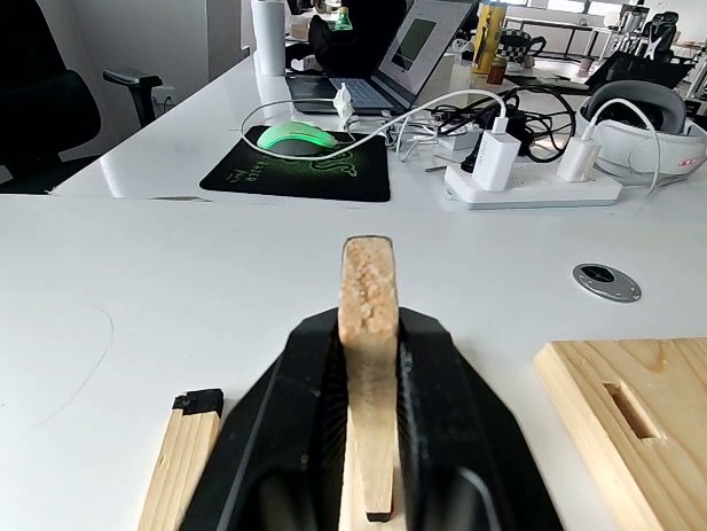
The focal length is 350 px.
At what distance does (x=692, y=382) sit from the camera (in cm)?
19.9

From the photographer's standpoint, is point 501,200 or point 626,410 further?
point 501,200

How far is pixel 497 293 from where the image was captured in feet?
0.989

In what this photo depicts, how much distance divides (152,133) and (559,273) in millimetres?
630

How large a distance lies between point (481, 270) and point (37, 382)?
342mm

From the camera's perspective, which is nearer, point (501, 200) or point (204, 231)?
point (204, 231)

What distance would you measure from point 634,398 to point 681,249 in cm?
29.1

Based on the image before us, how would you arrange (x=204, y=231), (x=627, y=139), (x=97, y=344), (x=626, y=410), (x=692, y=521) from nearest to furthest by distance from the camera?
(x=692, y=521), (x=626, y=410), (x=97, y=344), (x=204, y=231), (x=627, y=139)

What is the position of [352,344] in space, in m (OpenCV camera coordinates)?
(0.000, 0.018, 0.076)

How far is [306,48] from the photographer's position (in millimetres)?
1059

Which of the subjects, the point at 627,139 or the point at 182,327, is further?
the point at 627,139

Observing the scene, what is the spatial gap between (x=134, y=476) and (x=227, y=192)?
0.340 meters

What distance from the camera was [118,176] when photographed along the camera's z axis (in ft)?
1.505

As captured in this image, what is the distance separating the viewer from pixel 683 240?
39.4 centimetres

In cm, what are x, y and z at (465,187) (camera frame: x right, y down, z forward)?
(14.1, -9.7, 43.9)

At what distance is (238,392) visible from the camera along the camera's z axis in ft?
0.685

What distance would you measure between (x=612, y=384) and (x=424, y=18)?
0.930 meters

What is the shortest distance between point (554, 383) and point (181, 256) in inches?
12.32

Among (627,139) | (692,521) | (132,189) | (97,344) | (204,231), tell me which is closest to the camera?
(692,521)

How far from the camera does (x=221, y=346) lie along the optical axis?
0.238m

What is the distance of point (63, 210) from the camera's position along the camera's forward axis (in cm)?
37.0

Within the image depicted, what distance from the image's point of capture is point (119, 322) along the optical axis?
0.252m

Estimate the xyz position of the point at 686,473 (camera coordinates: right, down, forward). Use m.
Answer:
(0.164, 0.102, 0.155)
